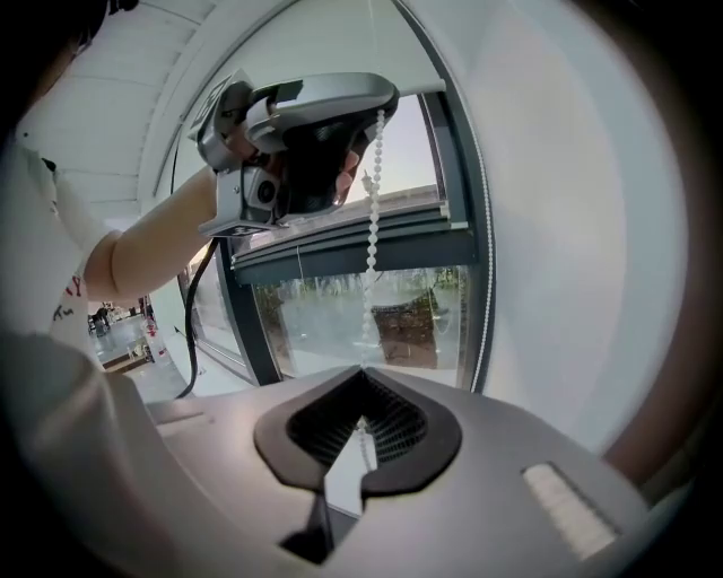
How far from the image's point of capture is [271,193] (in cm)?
12.0

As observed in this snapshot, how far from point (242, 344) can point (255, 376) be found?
178 mm

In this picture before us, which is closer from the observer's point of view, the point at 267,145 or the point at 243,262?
the point at 267,145

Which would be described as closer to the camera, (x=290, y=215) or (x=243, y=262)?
(x=290, y=215)

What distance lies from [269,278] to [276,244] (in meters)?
0.13

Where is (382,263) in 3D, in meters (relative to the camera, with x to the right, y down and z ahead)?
(0.035, -0.046, 0.389)

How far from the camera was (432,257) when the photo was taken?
0.34m

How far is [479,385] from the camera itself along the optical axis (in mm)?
333

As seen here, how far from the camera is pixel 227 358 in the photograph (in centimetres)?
110.7

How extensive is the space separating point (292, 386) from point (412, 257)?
0.34 meters

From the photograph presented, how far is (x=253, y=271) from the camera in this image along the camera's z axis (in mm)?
578

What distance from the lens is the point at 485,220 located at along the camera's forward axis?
10.33 inches

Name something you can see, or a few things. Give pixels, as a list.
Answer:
- upright bead chain (372, 216)

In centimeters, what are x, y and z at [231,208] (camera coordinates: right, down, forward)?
(-10.4, -5.8, 10.4)

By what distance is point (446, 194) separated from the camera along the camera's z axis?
294mm

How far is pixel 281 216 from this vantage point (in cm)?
14.5

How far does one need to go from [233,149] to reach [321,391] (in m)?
0.18

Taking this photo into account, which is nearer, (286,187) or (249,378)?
(286,187)
